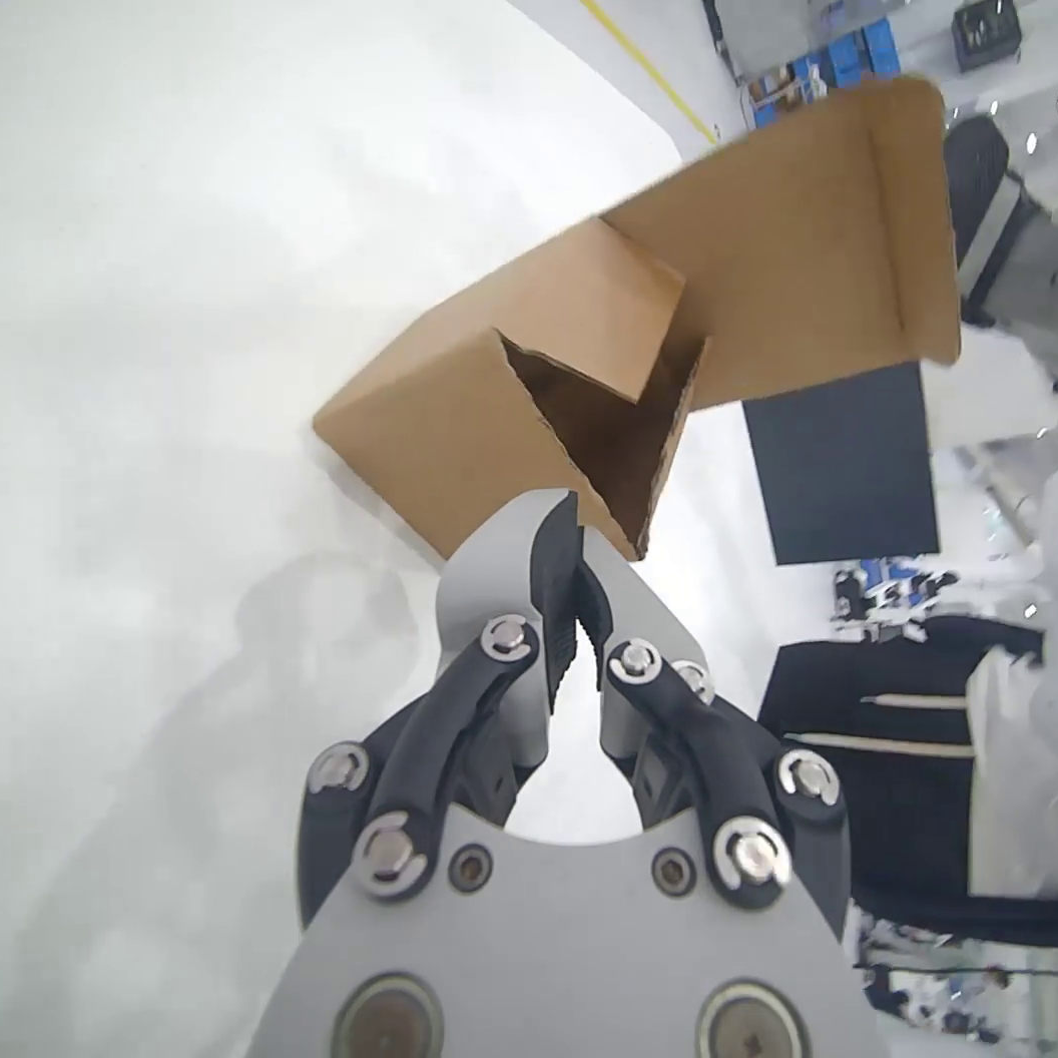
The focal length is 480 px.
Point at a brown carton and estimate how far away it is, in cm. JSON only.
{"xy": [795, 258], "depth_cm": 14.3}
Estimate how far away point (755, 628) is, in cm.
52.6
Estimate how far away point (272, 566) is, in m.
0.141
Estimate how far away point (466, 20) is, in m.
0.236
